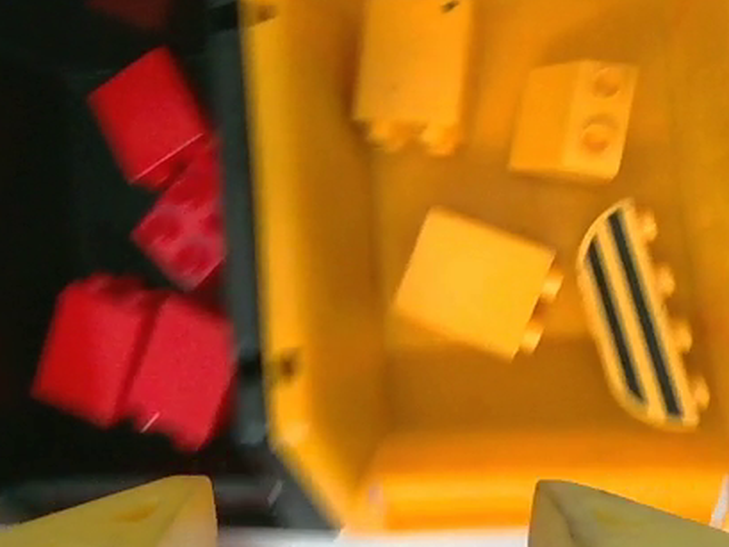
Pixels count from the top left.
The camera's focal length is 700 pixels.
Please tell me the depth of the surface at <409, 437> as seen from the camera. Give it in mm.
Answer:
232mm
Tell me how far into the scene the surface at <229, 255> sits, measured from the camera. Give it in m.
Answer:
0.177m
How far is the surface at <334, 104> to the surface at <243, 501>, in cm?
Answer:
12.3cm
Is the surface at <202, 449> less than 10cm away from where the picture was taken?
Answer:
Nope
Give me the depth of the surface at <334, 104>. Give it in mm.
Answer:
209mm
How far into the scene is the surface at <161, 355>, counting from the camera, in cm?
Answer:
22.9cm
